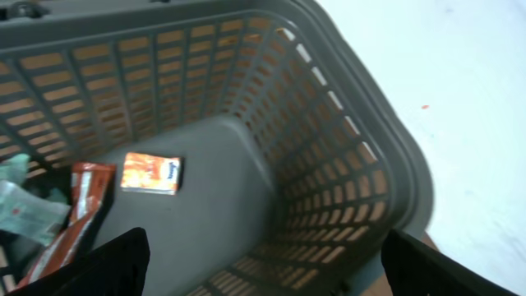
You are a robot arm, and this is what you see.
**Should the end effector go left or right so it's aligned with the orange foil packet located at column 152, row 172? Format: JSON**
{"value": "left"}

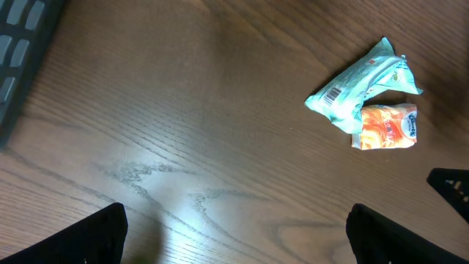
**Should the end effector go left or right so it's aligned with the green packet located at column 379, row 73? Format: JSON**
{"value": "right"}

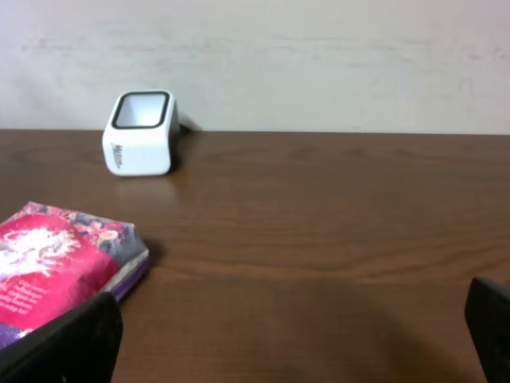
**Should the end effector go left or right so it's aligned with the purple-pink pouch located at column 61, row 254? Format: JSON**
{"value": "left"}

